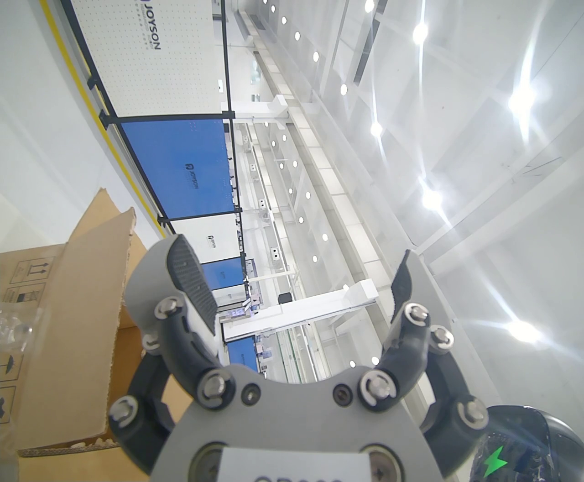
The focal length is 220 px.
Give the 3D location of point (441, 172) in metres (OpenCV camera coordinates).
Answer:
(2.814, -1.345, 4.185)

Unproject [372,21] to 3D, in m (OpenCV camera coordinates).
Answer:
(1.670, -4.906, 4.520)

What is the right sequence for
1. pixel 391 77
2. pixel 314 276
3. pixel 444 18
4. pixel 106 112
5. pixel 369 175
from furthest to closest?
1. pixel 314 276
2. pixel 369 175
3. pixel 391 77
4. pixel 444 18
5. pixel 106 112

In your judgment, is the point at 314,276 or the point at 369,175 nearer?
the point at 369,175

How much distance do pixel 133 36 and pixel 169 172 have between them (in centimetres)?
123.9

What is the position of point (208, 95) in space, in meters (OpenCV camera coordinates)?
(-0.808, -1.313, 1.912)

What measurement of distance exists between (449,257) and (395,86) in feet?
12.45

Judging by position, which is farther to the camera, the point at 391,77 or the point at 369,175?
the point at 369,175

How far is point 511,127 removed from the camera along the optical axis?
9.898 ft

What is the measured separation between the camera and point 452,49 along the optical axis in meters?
3.41

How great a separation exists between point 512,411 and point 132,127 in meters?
2.86

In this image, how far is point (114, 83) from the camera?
5.392ft

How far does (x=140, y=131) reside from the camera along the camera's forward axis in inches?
78.28

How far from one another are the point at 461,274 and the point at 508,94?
3.10m

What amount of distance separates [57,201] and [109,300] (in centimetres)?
166.9

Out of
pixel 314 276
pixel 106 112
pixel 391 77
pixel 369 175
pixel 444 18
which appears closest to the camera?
pixel 106 112

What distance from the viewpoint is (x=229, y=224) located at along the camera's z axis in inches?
134.04

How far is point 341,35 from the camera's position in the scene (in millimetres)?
5358

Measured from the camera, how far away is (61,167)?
4.209ft

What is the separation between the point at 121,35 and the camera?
4.656 feet

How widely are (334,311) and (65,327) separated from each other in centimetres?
598.5

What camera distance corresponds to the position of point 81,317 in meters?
0.19

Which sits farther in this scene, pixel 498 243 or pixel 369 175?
pixel 369 175
